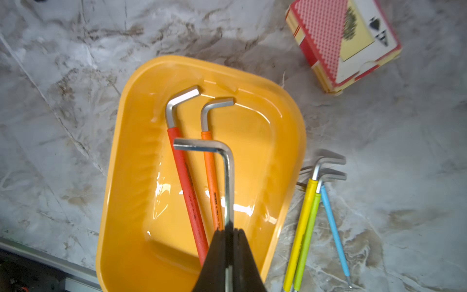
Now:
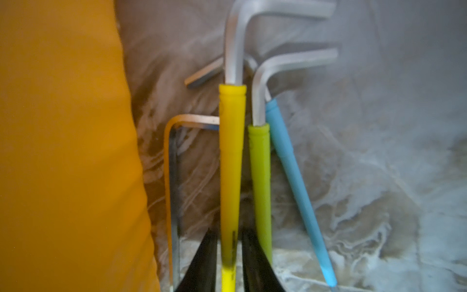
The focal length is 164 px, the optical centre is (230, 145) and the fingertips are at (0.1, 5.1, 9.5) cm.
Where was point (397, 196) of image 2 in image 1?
[371, 232]
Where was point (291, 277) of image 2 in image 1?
[321, 271]
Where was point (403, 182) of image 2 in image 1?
[373, 226]
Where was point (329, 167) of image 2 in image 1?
[342, 214]
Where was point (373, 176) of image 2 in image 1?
[360, 220]
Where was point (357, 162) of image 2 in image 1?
[354, 214]
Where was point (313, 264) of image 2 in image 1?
[333, 264]
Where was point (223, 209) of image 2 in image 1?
[299, 224]
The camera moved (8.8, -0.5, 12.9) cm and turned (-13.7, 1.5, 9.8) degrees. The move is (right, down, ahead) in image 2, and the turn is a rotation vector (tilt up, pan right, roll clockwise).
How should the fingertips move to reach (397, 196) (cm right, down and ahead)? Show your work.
In image 1: (371, 232)
Lens distortion: small
Corrected for the turn = (371, 232) rotated by (13.7, -1.5, -9.8) degrees = (362, 164)
Shift in x = 362 - 397 = -35 px
Pixels from centre = 362 - 230 = 132 px
Depth = (focal length × move right - pixels from centre × move ahead) / shift = (164 × 8.8 - 132 × 12.9) / (-35) = (1443.2 - 1702.8) / (-35) = -259.6 / (-35) = 7.4 cm
Right of the camera = (x - centre x) × depth / focal length = (397 - 230) × 7.4 / 164 = 7.5 cm
Down from the camera = (y - centre y) × depth / focal length = (196 - 145) × 7.4 / 164 = 2.3 cm
Offset = (right, down, depth) - fingertips = (7.5, 2.3, 7.4) - (0.1, 5.1, 9.5) = (7.4, -2.8, -2.1) cm
Would the fingertips close on that exact spot? no
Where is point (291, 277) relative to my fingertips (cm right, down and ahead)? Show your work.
In image 1: (321, 271)
Lens distortion: small
Corrected for the turn = (321, 271) rotated by (13.7, -1.5, -9.8) degrees = (319, 203)
Shift in y = 203 - 277 = -74 px
Pixels from centre = 203 - 145 = 58 px
Depth = (focal length × move down - pixels from centre × move ahead) / shift = (164 × (-0.5) - 58 × 12.9) / (-74) = (-82 - 748.2) / (-74) = -830.2 / (-74) = 11.2 cm
Right of the camera ≈ 4.2 cm
Down from the camera ≈ 8.5 cm
Offset = (right, down, depth) - fingertips = (4.2, 8.5, 11.2) - (0.1, 5.1, 9.5) = (4.1, 3.4, 1.7) cm
Would the fingertips close on that exact spot? no
